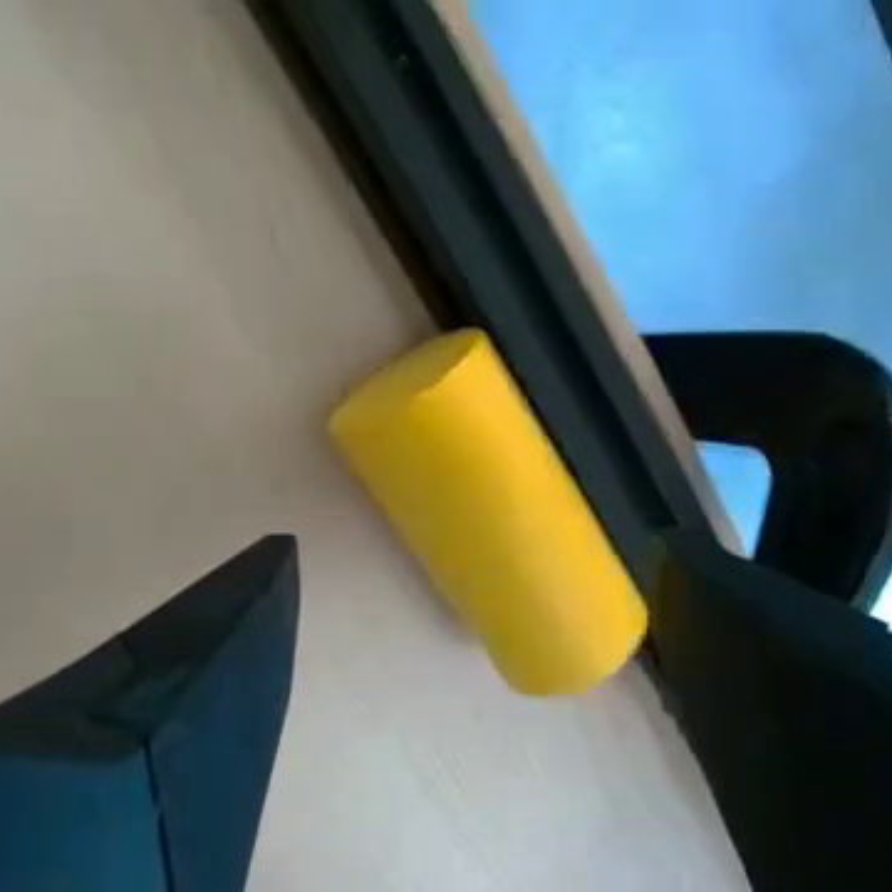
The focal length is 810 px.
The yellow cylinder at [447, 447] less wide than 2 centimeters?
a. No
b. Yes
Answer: a
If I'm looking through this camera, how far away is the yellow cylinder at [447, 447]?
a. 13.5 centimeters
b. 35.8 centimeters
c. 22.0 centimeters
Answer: a
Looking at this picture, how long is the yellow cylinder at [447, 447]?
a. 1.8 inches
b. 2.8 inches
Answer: b
